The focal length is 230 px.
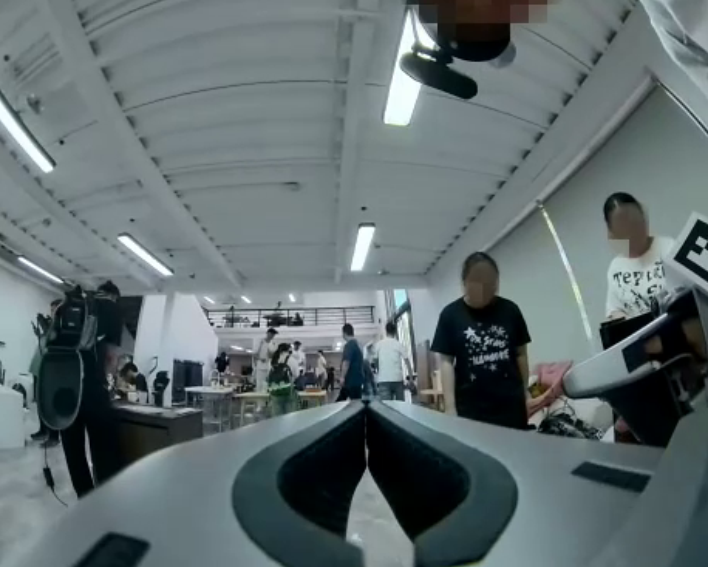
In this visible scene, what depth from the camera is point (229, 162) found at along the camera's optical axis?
1.956 metres

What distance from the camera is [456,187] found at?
2.451m

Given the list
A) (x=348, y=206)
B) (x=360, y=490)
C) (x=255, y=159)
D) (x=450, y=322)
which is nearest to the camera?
(x=450, y=322)

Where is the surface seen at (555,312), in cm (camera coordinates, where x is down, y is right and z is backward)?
(33.7, 233.1, -217.3)

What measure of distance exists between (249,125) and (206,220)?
1.592m

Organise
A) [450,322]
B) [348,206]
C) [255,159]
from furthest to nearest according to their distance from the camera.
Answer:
1. [348,206]
2. [255,159]
3. [450,322]

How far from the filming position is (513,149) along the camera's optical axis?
187.9 centimetres

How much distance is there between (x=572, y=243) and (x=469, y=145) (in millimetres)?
1560

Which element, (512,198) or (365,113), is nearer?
(365,113)

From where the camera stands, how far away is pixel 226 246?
11.066ft

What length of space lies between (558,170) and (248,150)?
2960 mm

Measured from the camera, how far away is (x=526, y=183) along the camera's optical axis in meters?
2.101

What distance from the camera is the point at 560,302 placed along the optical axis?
211.4 centimetres

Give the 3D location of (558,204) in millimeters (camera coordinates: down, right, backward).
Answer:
(-913, 2318, -2056)

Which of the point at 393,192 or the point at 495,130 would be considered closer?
the point at 495,130

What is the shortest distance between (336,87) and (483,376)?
2.051 meters

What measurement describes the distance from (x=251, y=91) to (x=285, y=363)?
307.5cm

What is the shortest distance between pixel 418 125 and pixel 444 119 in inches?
9.07

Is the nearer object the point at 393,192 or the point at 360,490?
the point at 360,490

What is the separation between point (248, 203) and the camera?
2.527 m

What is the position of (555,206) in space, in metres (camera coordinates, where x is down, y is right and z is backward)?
(-0.905, 2.308, -2.098)

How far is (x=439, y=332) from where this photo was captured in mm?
1166

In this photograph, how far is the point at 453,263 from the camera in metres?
3.768
